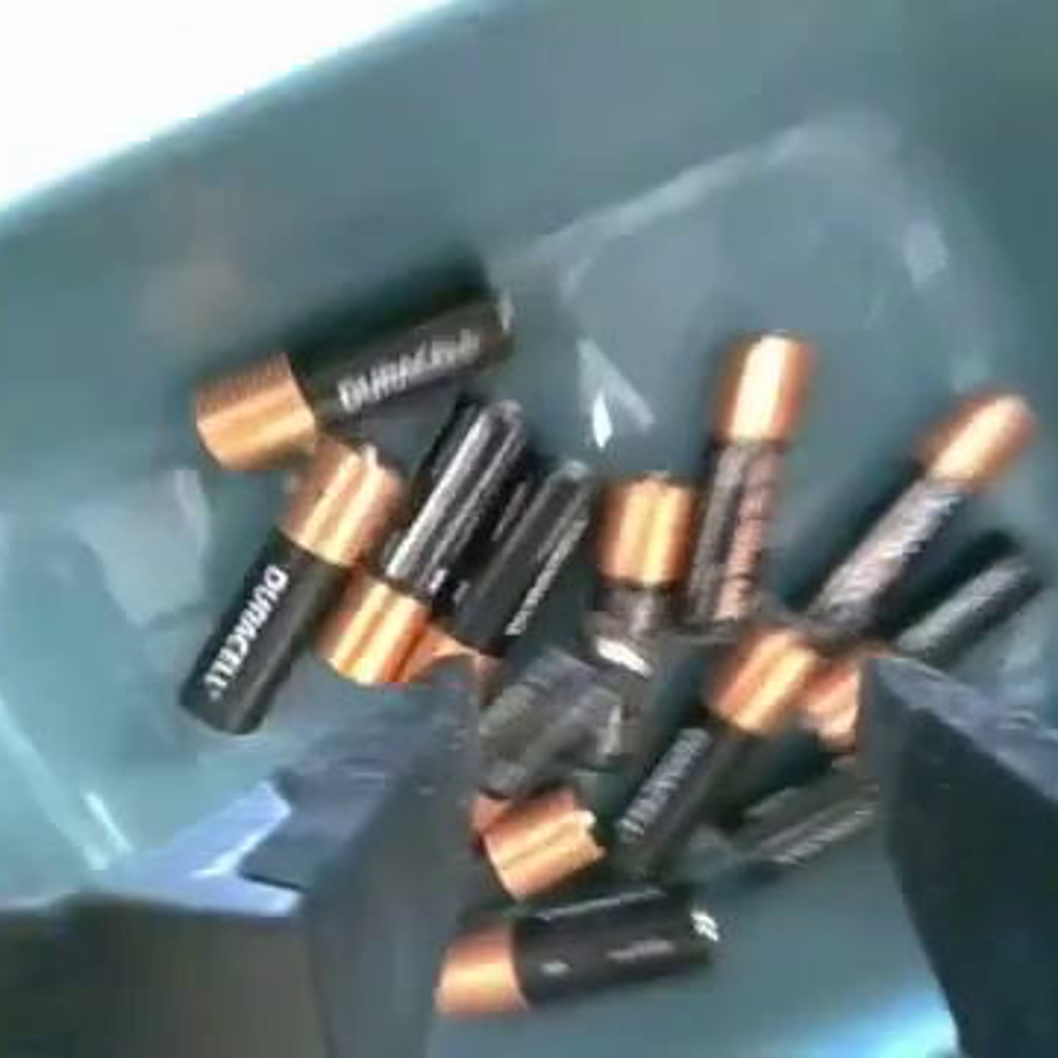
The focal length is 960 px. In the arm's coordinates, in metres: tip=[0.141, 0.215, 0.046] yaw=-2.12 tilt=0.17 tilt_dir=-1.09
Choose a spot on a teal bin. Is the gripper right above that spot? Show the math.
Teal bin: pixel (941, 186)
Where the gripper would land: (626, 575)
Gap right in the image: about 0.053 m
Gap up in the image: about 0.064 m
Image right, in the arm's axes = (cos(yaw), sin(yaw)) = (cos(-2.12), sin(-2.12)) = (-0.522, -0.853)
Image up, in the arm's axes = (-sin(yaw), cos(yaw)) = (0.853, -0.522)
Move = gap right * image right + gap up * image up = 0.053 * (-0.522, -0.853) + 0.064 * (0.853, -0.522) = (0.027, -0.079) m
New position = tip + move = (0.141, 0.215) + (0.027, -0.079) = (0.168, 0.136) m
Length of the move = sqrt(0.027^2 + (-0.079)^2) = 0.083 m
Lined up (within 0.02 m)? 0.083 >= 0.02, so no
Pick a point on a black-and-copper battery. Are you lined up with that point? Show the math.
Black-and-copper battery: pixel (348, 495)
Where the gripper would land: (626, 575)
Gap right in the image: about -0.045 m
Gap up in the image: about 0.015 m
Image right, in the arm's axes = (cos(yaw), sin(yaw)) = (cos(-2.12), sin(-2.12)) = (-0.522, -0.853)
Image up, in the arm's axes = (-sin(yaw), cos(yaw)) = (0.853, -0.522)
Move = gap right * image right + gap up * image up = -0.045 * (-0.522, -0.853) + 0.015 * (0.853, -0.522) = (0.036, 0.031) m
New position = tip + move = (0.141, 0.215) + (0.036, 0.031) = (0.177, 0.246) m
Length of the move = sqrt(0.036^2 + 0.031^2) = 0.048 m
Lined up (within 0.02 m)? 0.048 >= 0.02, so no
